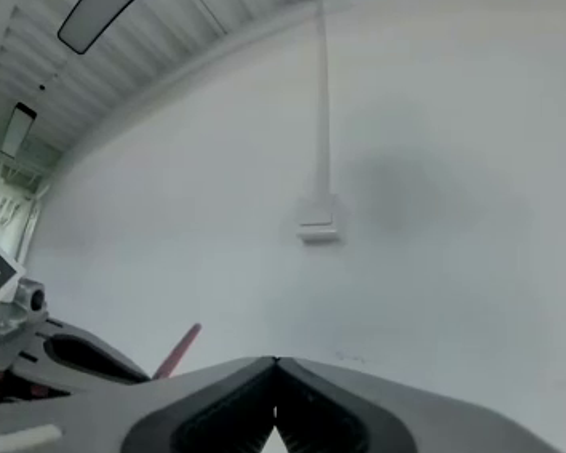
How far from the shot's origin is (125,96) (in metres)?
1.604

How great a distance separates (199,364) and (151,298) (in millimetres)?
272

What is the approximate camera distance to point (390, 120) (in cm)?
50.1

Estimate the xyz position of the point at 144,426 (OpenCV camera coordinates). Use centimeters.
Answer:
(-3.4, 4.9, 4.2)

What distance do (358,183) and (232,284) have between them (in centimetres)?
35.5

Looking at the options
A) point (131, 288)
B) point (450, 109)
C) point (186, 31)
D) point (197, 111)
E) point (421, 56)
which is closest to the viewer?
point (450, 109)

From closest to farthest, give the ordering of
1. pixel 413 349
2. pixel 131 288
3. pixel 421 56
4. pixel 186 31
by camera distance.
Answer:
1. pixel 413 349
2. pixel 421 56
3. pixel 131 288
4. pixel 186 31

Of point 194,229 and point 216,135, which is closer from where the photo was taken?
point 194,229

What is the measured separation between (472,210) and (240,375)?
0.463 meters

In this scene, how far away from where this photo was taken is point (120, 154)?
116.4 cm

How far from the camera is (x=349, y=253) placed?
44.2cm

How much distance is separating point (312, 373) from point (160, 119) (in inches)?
51.28

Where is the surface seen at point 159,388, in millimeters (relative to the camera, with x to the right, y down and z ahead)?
(-39, 50, 61)

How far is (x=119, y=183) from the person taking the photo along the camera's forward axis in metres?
1.031

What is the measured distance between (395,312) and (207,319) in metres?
0.411

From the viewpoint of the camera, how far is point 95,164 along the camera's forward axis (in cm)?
137.2

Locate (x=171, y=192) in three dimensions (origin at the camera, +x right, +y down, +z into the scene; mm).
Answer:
(-379, -118, 773)

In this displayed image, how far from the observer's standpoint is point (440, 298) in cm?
34.4

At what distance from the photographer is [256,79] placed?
0.802 meters

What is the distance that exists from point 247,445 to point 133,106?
6.262 feet

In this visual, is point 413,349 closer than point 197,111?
Yes

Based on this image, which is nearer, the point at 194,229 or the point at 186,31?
the point at 194,229

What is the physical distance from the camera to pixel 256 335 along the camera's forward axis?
46.1 centimetres
